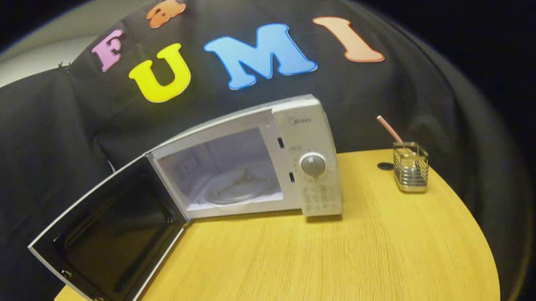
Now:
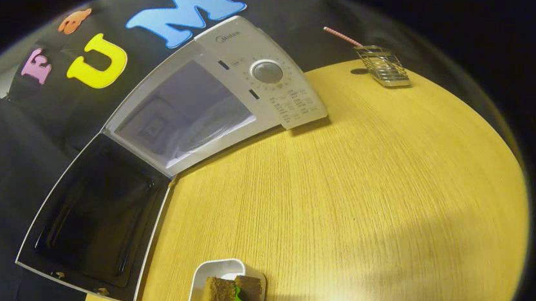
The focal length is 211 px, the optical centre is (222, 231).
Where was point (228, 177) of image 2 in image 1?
[242, 240]
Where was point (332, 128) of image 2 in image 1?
[341, 225]
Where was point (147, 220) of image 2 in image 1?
[155, 253]
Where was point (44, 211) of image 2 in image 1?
[72, 213]
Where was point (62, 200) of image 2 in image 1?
[91, 209]
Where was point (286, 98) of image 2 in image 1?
[316, 191]
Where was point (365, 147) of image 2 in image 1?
[361, 248]
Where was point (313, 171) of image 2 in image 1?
[313, 258]
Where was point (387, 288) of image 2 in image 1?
out of view
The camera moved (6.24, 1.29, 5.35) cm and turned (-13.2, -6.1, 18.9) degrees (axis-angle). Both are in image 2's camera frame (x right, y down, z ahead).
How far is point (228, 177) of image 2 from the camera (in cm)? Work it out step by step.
Match in image 1: (242, 240)
Lens distortion: too large to triangulate
Estimated depth ≈ 36.6 cm
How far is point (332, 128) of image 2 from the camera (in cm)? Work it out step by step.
Match in image 1: (341, 225)
Lens distortion: too large to triangulate
Estimated depth ≈ 26.1 cm
